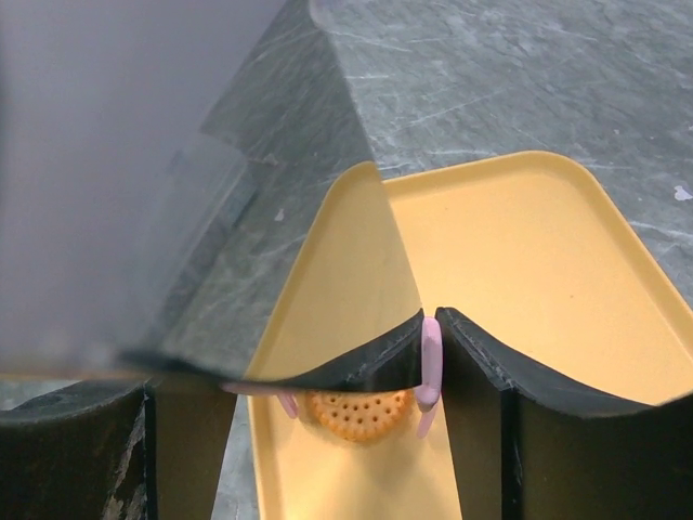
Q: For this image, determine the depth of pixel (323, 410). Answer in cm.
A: The depth is 21.7 centimetres.
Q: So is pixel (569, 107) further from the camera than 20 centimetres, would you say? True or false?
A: True.
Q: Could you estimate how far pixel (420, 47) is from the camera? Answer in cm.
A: I'd estimate 39.8 centimetres.
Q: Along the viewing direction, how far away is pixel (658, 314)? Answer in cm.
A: Its depth is about 23.9 centimetres.
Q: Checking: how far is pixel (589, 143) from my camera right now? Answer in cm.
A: Around 31.8 centimetres.
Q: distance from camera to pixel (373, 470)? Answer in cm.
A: That's 20.9 centimetres.
